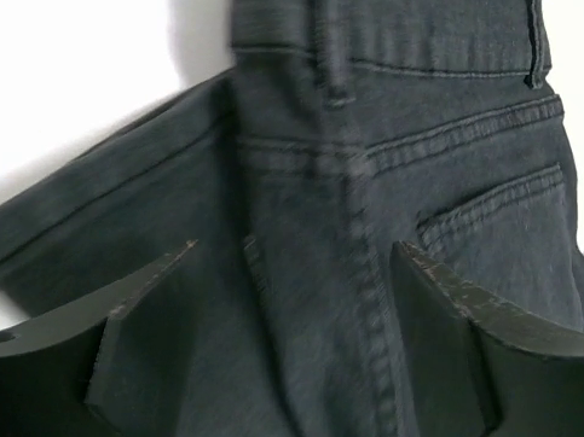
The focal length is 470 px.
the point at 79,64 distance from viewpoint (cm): 17.0
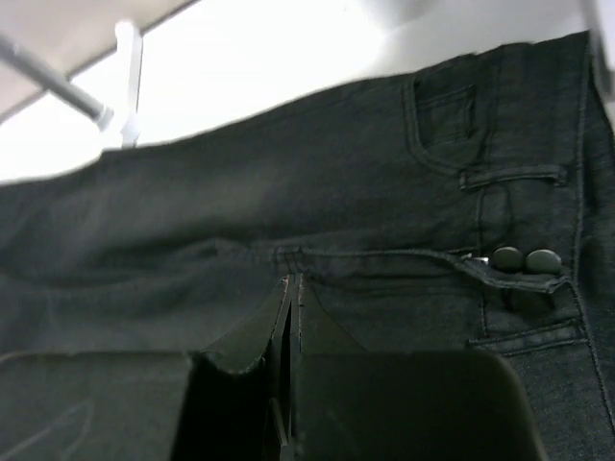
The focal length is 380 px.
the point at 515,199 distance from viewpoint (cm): 22.4
